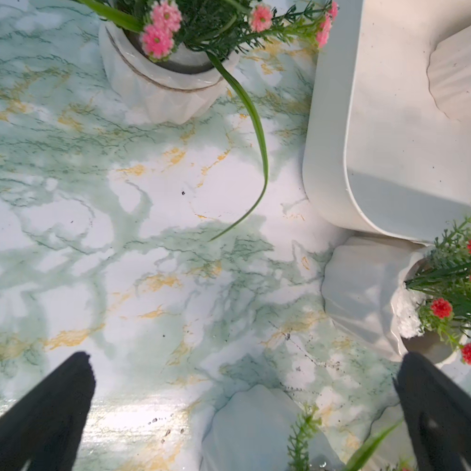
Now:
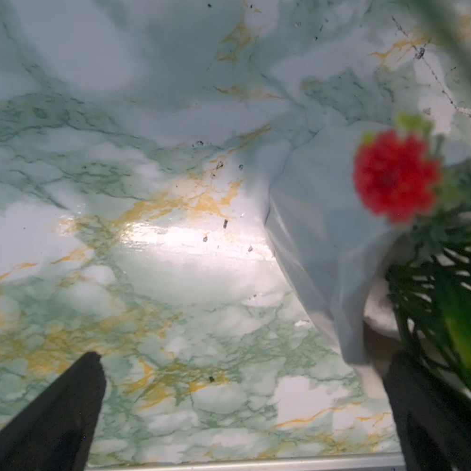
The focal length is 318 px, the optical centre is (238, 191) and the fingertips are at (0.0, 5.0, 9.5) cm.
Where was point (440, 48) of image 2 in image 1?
[298, 331]
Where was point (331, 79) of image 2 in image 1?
[237, 362]
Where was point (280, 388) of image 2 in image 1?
out of view
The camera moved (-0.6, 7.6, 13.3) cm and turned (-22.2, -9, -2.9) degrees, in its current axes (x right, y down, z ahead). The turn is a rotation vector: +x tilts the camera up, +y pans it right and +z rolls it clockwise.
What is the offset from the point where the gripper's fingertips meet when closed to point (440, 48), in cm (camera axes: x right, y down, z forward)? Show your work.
Same point in image 1: (298, 331)
Lens distortion: small, but non-square pixels can throw off triangulation
Depth by eye: about 16.1 cm
Right of the camera: about 10.2 cm
Down from the camera: about -6.8 cm
From the fingertips = (right, down, depth) - fingertips = (10.2, -6.8, 16.1) - (0.0, 5.0, 9.5) = (10.2, -11.8, 6.6) cm
Is that point where the fingertips would close? no
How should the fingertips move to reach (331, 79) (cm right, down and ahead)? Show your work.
Same point in image 1: (237, 362)
Lens distortion: small, but non-square pixels can throw off triangulation
Depth by eye: about 15.3 cm
Right of the camera: about 4.5 cm
Down from the camera: about -5.0 cm
From the fingertips = (right, down, depth) - fingertips = (4.5, -5.0, 15.3) - (0.0, 5.0, 9.5) = (4.5, -10.0, 5.8) cm
Is that point where the fingertips would close? no
